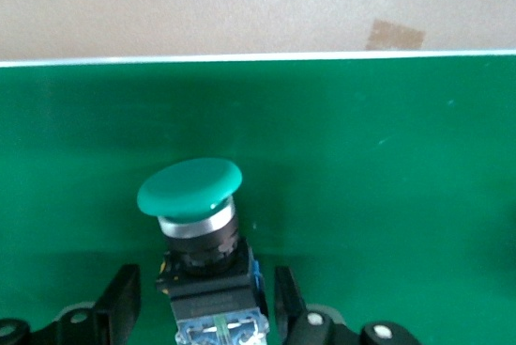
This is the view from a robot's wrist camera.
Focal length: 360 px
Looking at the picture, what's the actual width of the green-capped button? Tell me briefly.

The real width of the green-capped button is roughly 3.8 cm.

